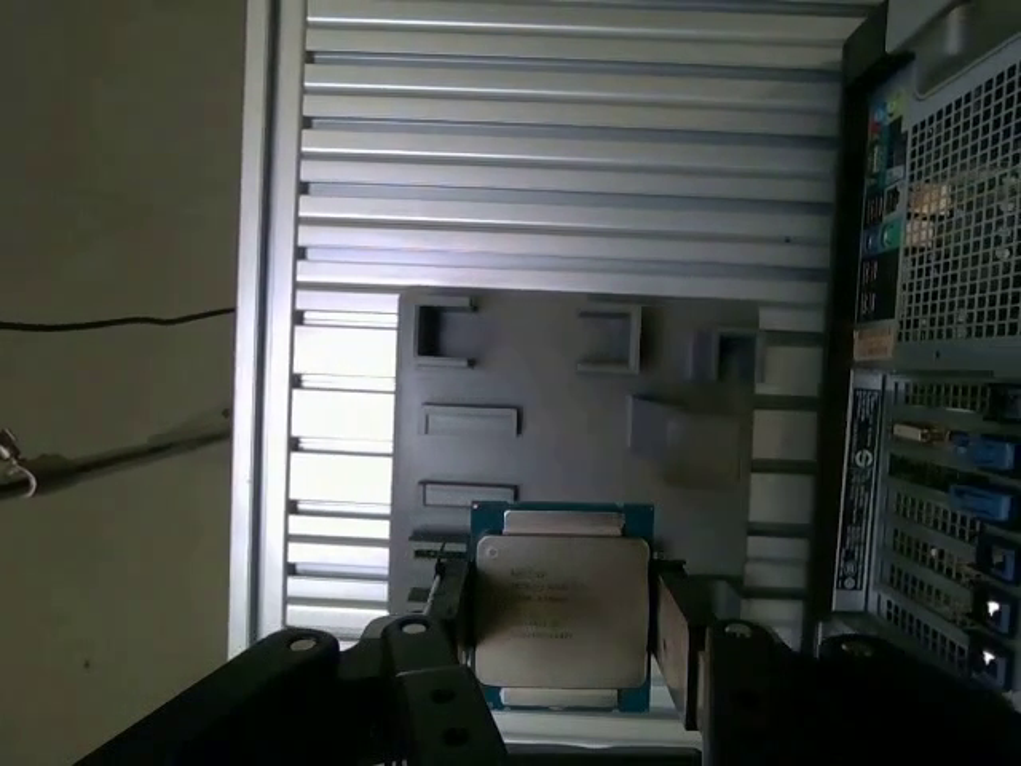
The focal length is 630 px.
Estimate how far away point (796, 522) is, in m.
0.39
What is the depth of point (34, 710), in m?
1.30
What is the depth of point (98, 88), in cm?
122.7
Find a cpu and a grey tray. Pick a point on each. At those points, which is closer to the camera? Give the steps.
Cpu: at (562, 613), depth ≈ 15.5 cm
Grey tray: at (543, 385), depth ≈ 38.2 cm
Compare the depths: 15.5 < 38.2
Closer: cpu
